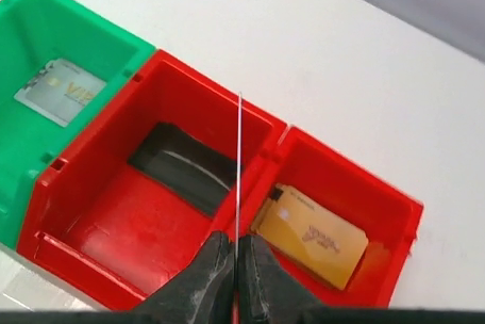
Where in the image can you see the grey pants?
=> Not in frame.
Locate a gold card with one point.
=> (313, 237)
Point to the black card.
=> (178, 162)
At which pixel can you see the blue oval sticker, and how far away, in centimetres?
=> No blue oval sticker in view.
